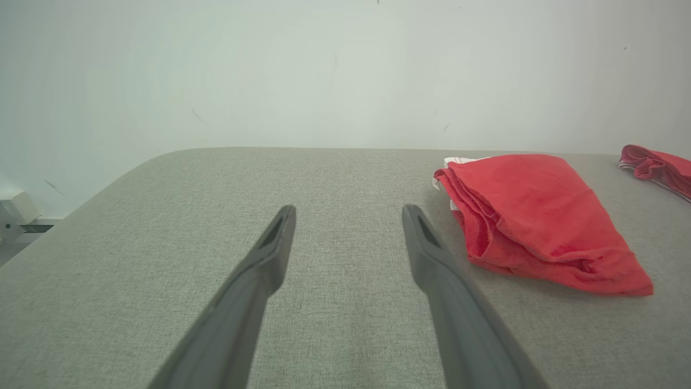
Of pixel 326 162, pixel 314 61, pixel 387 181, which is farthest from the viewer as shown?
pixel 314 61

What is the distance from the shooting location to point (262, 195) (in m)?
0.32

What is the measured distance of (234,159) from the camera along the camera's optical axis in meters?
0.42

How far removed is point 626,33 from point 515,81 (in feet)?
0.85

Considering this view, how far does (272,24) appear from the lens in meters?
0.51

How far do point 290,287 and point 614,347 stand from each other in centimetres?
25.2

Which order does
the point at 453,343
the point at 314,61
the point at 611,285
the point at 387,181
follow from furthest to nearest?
the point at 314,61 > the point at 387,181 > the point at 611,285 > the point at 453,343

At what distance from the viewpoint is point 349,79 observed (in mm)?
568

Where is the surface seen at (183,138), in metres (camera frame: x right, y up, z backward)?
(-0.388, 0.160, -0.612)

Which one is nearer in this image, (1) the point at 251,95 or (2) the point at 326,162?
(2) the point at 326,162

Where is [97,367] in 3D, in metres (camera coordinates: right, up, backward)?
(-0.170, -0.111, -0.166)

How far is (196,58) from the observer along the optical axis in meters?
0.53

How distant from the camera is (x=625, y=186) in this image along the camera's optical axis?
0.36m

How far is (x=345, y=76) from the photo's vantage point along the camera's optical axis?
1.850 ft

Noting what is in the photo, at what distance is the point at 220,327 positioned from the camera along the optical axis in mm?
60

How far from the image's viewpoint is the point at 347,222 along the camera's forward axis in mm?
276

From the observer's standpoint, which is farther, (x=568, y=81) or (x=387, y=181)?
(x=568, y=81)

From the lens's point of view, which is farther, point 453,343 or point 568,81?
point 568,81

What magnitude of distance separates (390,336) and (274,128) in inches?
21.56

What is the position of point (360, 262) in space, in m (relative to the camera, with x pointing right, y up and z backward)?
(0.014, -0.052, -0.235)

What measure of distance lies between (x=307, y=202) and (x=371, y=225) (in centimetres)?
8.2

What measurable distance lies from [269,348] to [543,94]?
2.496ft

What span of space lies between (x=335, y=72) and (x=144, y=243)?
482 mm
